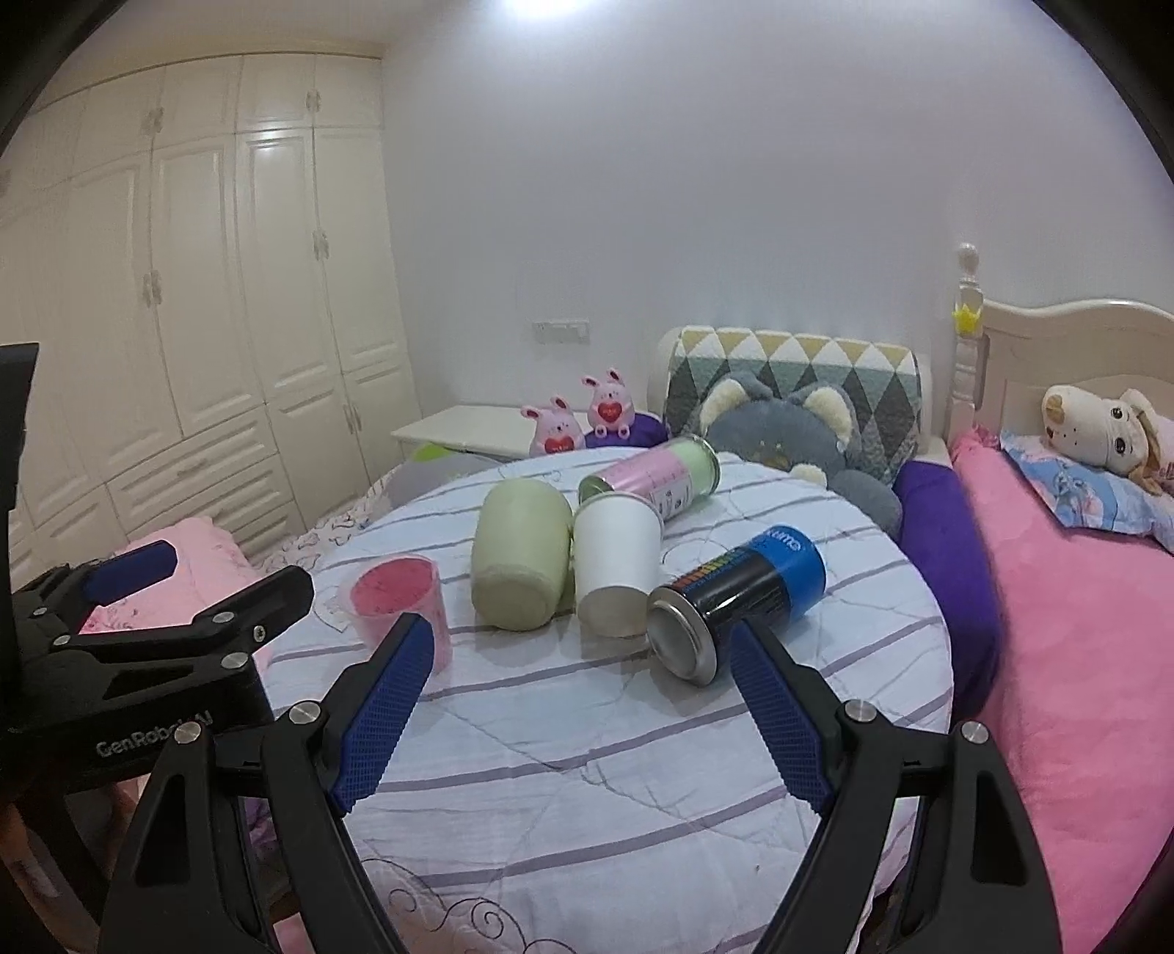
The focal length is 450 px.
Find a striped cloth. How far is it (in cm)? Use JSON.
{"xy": [564, 796], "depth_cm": 19.5}
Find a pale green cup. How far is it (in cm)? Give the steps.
Position in the image: (523, 525)
Opposite edges: (473, 550), (568, 559)
Span in the image = sqrt((568 - 473)^2 + (559 - 550)^2) = 95 px
Actual span ≈ 6.9 cm
Depth = focal length * actual span / span in the image = 450 * 6.9 / 95 = 32.7 cm
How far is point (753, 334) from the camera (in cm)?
110.4
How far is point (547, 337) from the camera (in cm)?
158.3
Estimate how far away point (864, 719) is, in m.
0.067
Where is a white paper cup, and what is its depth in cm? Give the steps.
Position in the image: (617, 528)
Opposite edges: (618, 492), (618, 637)
Span in the image = 637 - 492 = 145 px
Actual span ≈ 10.6 cm
Depth = focal length * actual span / span in the image = 450 * 10.6 / 145 = 32.9 cm
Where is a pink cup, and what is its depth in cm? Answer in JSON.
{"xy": [393, 588], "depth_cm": 27.8}
